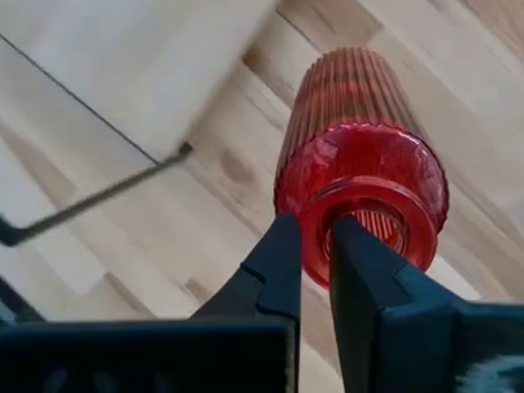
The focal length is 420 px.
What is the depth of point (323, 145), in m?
0.12
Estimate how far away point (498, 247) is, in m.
0.31
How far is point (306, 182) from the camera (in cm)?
11.8
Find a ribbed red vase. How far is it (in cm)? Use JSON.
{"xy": [359, 170], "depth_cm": 11.6}
